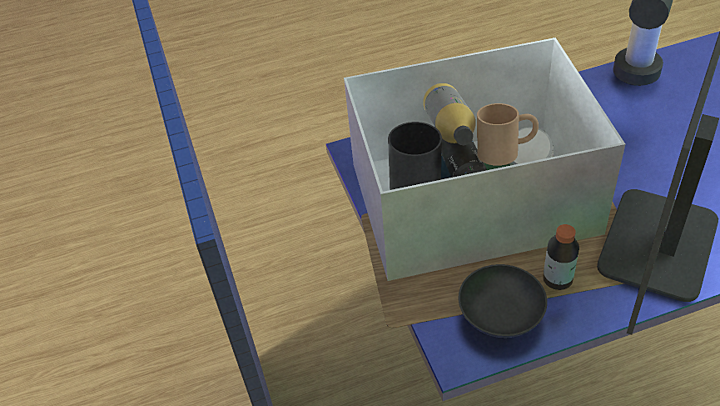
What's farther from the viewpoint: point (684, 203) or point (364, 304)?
point (364, 304)

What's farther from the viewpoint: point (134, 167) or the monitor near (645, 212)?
point (134, 167)

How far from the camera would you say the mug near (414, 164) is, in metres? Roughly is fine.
1.3 metres

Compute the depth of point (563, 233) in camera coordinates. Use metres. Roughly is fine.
1.3 metres

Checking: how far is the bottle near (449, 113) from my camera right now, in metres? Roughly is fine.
1.3 metres

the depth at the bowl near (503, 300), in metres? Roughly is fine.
1.3 metres

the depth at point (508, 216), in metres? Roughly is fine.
1.3 metres

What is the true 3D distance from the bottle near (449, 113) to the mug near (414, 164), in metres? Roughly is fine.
0.1 metres

